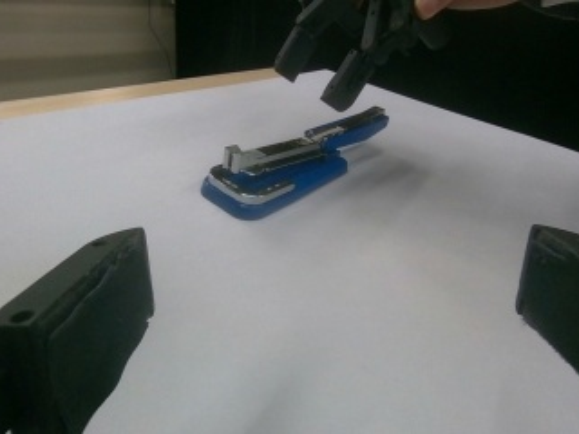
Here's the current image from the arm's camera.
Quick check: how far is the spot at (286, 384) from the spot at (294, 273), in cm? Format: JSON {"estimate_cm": 7.3}
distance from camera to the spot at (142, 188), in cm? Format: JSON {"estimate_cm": 28.6}
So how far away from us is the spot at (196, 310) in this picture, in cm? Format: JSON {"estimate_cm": 20.1}
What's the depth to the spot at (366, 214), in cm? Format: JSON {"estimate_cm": 30.5}
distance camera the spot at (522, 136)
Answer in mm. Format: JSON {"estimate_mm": 548}
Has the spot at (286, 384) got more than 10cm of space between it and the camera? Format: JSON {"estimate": true}
